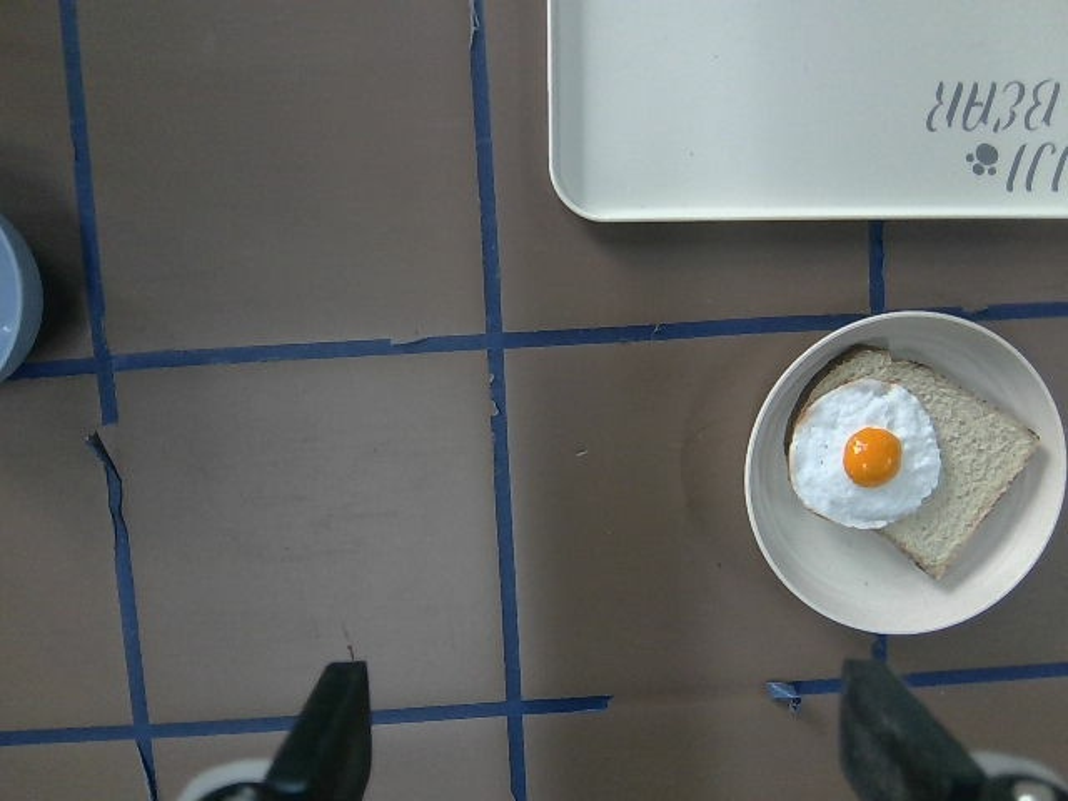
Question: What is the distance between the camera and the fried egg?
Answer: approximately 45.7 centimetres

Question: I'm wondering whether the fried egg is less wide than 7 centimetres.
Answer: nope

